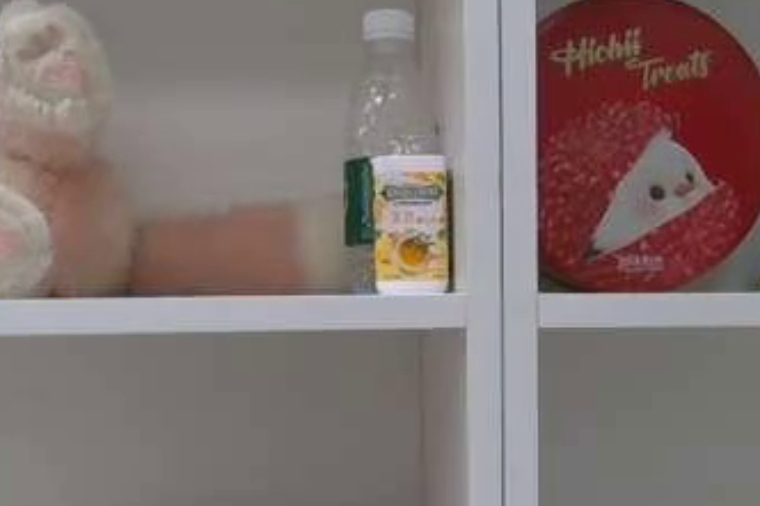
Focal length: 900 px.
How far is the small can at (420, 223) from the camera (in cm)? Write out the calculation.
Physical span: about 4.1 cm
Endpoints: (374, 225), (447, 222)
Apparent span = sqrt((447 - 374)^2 + (225 - 222)^2) = 73 px
Depth = focal length * physical span / apparent span = 900 * 4.1 / 73 = 50.5 cm
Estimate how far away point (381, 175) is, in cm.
51.1
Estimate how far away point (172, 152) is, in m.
0.683
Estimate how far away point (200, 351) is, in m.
0.695
